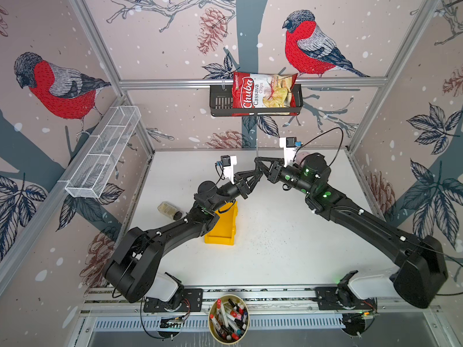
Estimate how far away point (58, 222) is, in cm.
66.0
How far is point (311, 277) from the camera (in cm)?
80.4
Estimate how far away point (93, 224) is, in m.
0.804
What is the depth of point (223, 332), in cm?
63.3
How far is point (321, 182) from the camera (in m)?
0.564
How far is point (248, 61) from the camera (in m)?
0.910
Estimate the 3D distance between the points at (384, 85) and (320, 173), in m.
0.711
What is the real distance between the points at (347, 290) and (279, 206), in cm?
41.3
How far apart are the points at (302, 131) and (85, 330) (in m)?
1.245
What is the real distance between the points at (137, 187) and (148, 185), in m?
0.082
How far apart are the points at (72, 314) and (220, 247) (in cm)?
52.9
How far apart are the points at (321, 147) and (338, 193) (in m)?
0.759
